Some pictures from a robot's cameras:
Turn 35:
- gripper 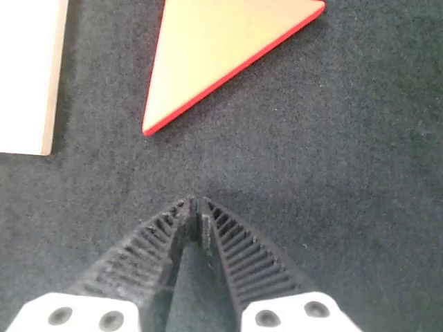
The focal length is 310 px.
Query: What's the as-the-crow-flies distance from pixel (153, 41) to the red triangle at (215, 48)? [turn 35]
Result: 2.9 cm
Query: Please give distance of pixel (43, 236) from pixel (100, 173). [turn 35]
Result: 3.7 cm
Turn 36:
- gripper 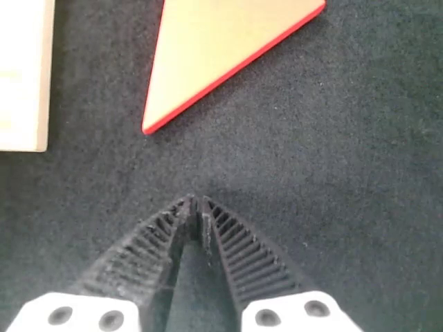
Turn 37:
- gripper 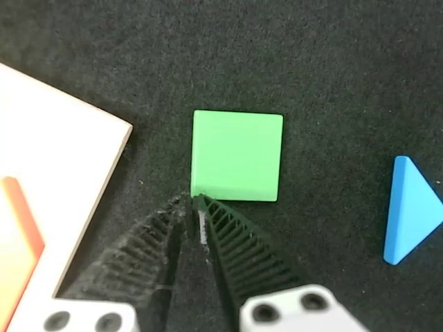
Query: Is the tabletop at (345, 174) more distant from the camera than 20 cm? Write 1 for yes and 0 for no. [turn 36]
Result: 0
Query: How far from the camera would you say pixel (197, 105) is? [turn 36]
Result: 14.0 cm
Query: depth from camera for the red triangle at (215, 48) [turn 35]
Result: 13.9 cm
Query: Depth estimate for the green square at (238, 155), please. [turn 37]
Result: 12.8 cm
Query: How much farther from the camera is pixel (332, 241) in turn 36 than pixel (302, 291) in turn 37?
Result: 5.4 cm
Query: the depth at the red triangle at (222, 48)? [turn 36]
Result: 13.9 cm
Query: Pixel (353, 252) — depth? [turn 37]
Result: 14.6 cm
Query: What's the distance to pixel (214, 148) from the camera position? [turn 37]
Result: 12.7 cm
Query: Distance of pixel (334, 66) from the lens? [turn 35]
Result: 13.8 cm
